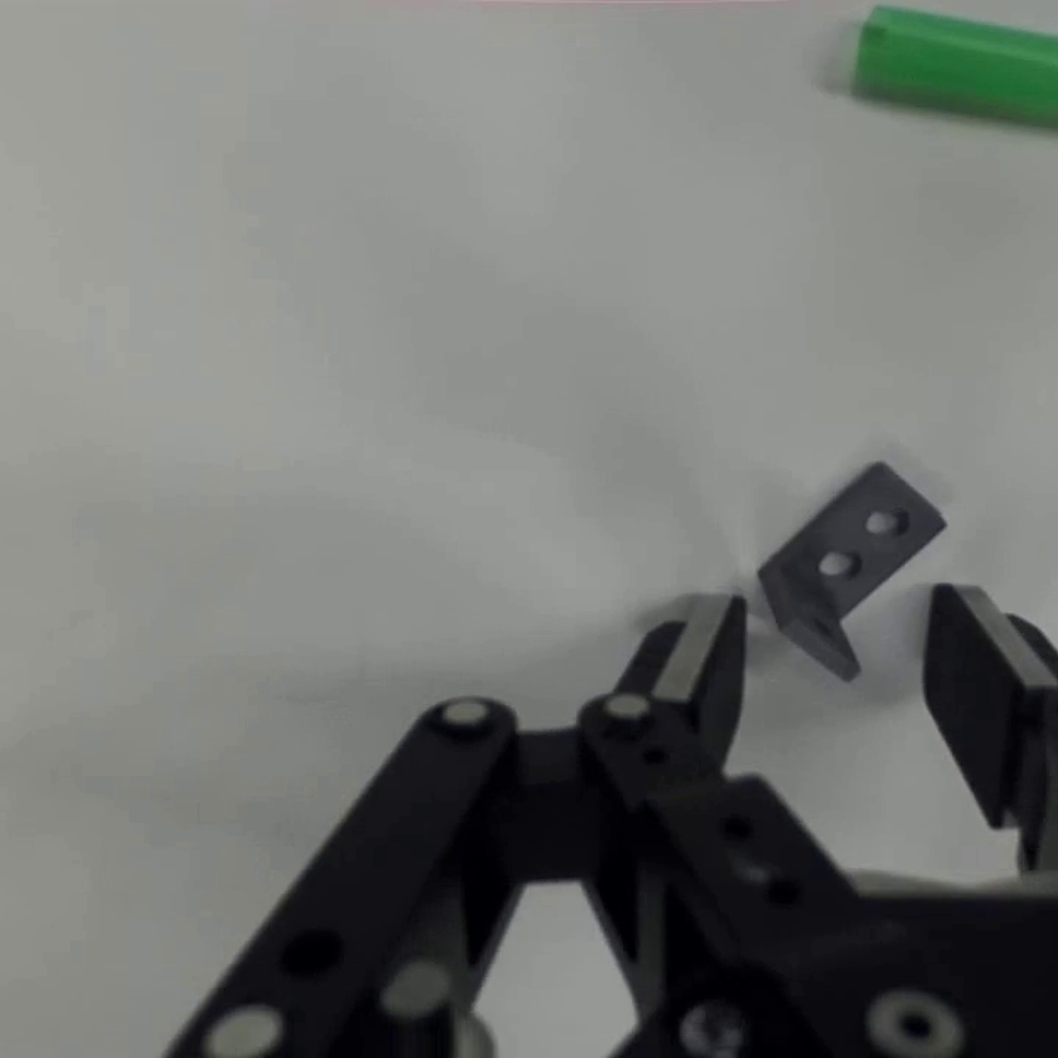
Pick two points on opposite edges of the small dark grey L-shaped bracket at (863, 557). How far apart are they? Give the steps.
Real size ≈ 3.0 cm
Opposite edges: (791, 640), (920, 494)
Size in the image = sqrt((920 - 791)^2 + (640 - 494)^2) = 195 px
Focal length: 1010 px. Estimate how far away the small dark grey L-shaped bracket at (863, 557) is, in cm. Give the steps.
Distance from the camera = focal length * real size / size in the image = 1010 * 3.0 / 195 = 15.5 cm
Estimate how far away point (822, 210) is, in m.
0.136
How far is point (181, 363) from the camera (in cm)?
13.6
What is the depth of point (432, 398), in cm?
14.2
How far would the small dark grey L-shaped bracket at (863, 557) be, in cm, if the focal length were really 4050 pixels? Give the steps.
Distance from the camera = focal length * real size / size in the image = 4050 * 3.0 / 195 = 62.3 cm
